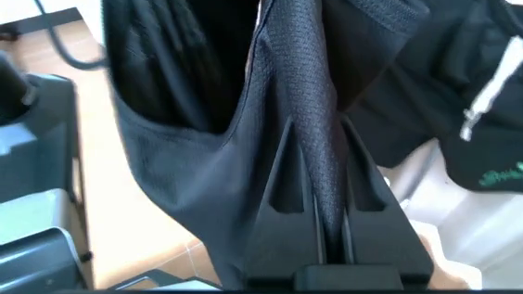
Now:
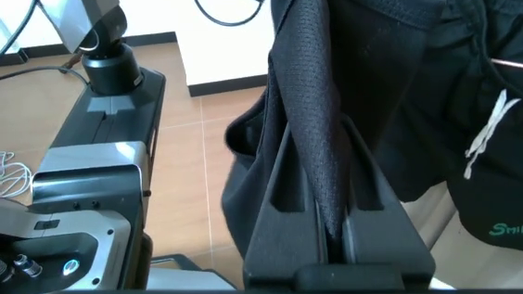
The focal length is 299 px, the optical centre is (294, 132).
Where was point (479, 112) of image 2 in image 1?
[482, 65]
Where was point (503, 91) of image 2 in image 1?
[515, 38]
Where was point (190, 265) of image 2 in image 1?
[168, 278]
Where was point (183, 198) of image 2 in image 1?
[140, 200]
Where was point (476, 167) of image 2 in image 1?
[476, 127]
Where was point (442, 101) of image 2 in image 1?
[435, 57]
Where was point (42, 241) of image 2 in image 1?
out of view
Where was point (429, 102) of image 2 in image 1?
[419, 60]
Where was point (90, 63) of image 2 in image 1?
out of view
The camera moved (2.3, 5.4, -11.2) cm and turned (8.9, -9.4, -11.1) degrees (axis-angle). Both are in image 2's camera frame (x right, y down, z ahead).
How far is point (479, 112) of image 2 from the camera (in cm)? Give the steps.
In image 1: (482, 65)
Lens distortion: small
With the camera's turn undone = (482, 65) rotated by (-8.9, 9.4, 11.1) degrees = (562, 153)
Shift in x = 562 - 479 = 83 px
Pixels from centre = 562 - 294 = 268 px
Depth = (focal length * move right - pixels from centre * move ahead) / shift = (299 * 2.3 - 268 * (-11.2)) / 83 = (687.7 - (-3001.6)) / 83 = 3689.3 / 83 = 44.4 cm
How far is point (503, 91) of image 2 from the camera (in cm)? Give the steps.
In image 1: (515, 38)
Lens distortion: small
With the camera's turn undone = (515, 38) rotated by (-8.9, 9.4, 11.1) degrees = (606, 131)
Shift in x = 606 - 503 = 103 px
Pixels from centre = 606 - 294 = 312 px
Depth = (focal length * move right - pixels from centre * move ahead) / shift = (299 * 2.3 - 312 * (-11.2)) / 103 = (687.7 - (-3494.4)) / 103 = 4182.1 / 103 = 40.6 cm
